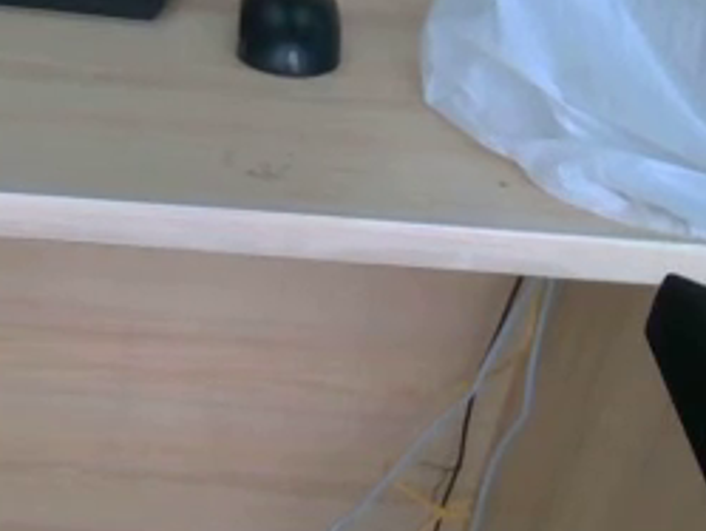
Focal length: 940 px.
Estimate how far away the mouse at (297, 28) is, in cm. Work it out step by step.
Physical span ≈ 4.8 cm
Opposite edges: (239, 28), (338, 28)
Apparent span = 338 - 239 = 99 px
Distance from the camera = focal length * physical span / apparent span = 940 * 4.8 / 99 = 45.6 cm
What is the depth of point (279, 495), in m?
1.099
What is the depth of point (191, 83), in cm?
43.1
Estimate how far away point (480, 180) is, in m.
0.373
